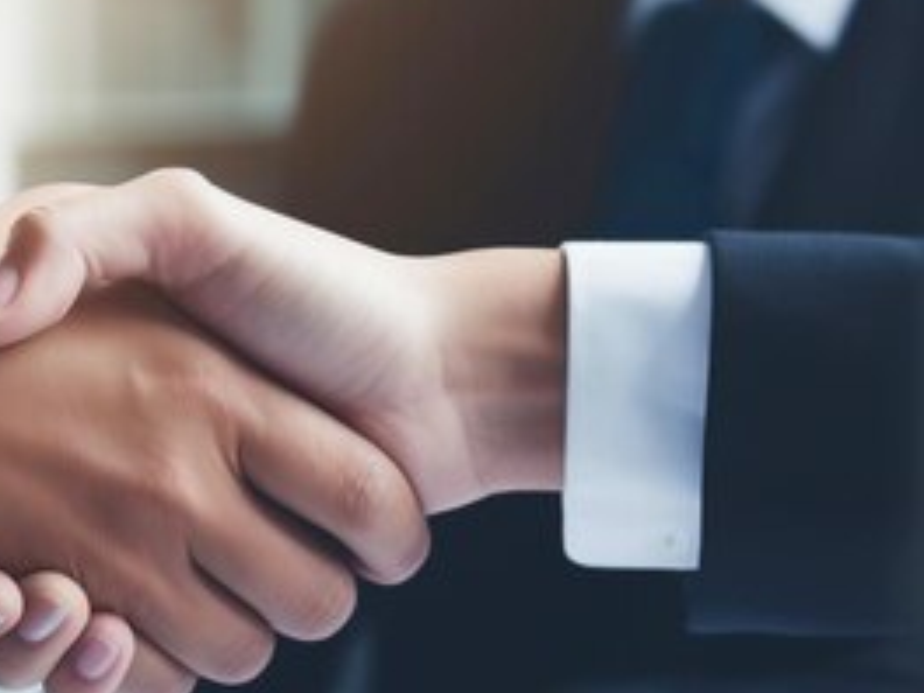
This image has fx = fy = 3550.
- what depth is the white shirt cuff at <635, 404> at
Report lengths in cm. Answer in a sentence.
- The camera sees the white shirt cuff at <635, 404> at a depth of 107.4 cm.
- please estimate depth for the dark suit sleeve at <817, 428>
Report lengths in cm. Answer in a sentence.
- Along the camera's viewing axis, the dark suit sleeve at <817, 428> is 101.1 cm out.
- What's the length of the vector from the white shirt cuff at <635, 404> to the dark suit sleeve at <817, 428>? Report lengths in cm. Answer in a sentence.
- The segment joining the white shirt cuff at <635, 404> and the dark suit sleeve at <817, 428> has a length of 7.5 cm.
